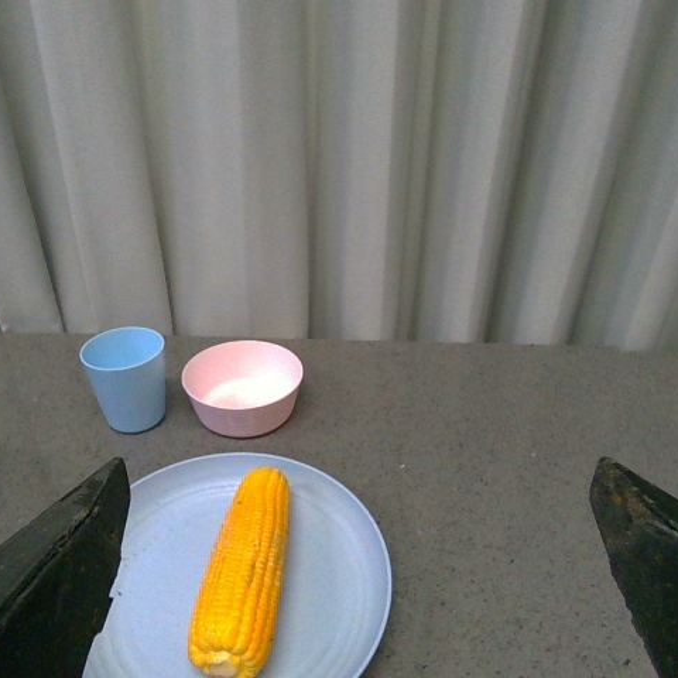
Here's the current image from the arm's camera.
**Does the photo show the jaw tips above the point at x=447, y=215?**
no

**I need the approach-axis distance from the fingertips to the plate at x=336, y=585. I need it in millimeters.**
178

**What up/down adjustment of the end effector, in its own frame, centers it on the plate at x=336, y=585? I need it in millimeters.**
down: 269

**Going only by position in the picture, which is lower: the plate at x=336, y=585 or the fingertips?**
the plate at x=336, y=585

